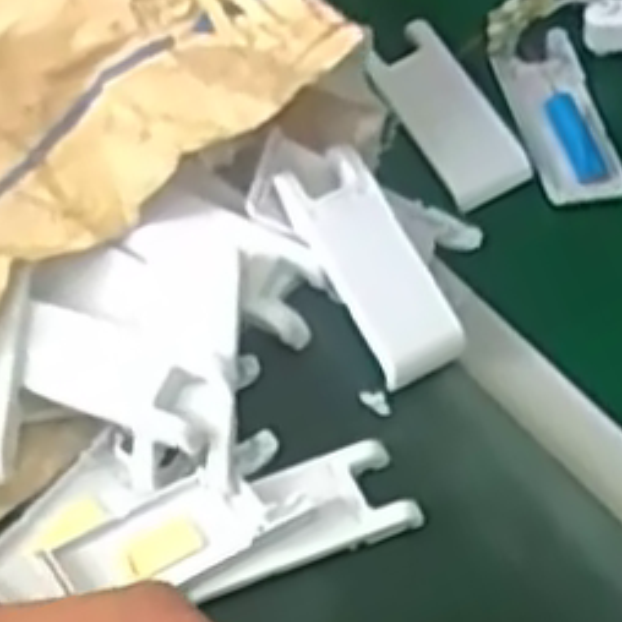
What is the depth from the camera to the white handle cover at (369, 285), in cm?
59.3
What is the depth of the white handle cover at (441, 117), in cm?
67.1
